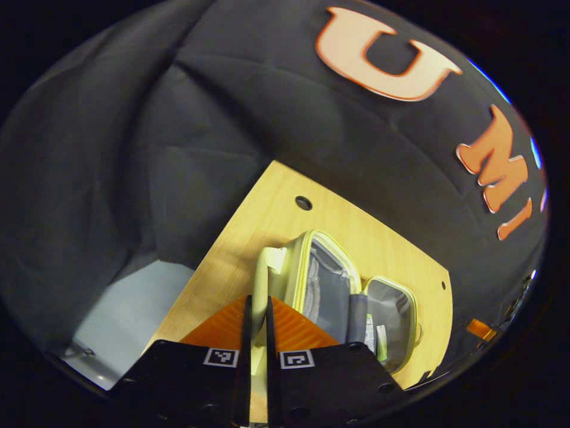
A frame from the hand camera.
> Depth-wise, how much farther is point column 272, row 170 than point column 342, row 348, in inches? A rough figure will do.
21 inches
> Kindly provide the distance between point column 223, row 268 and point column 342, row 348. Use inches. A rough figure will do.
12 inches
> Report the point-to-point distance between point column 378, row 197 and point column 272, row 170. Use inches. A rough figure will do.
14 inches
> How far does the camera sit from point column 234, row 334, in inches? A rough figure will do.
3 inches
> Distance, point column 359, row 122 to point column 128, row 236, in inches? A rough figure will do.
40 inches
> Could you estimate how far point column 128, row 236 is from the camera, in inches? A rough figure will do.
25 inches
